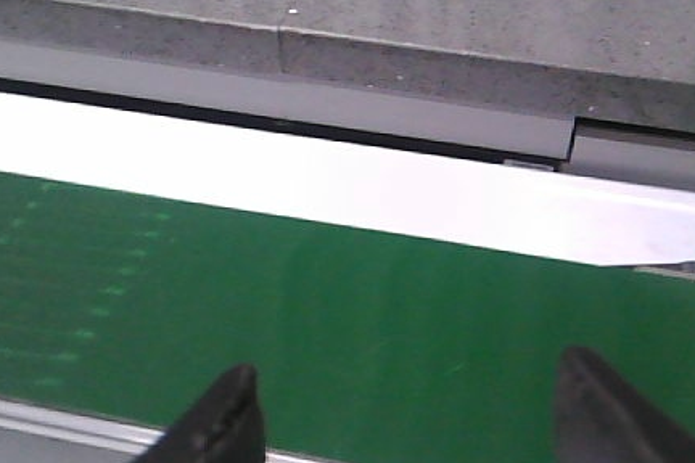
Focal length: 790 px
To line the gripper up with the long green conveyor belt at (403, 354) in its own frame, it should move 3 mm to the left and 130 mm down.
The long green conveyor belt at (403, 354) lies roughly 263 mm from the fingertips.
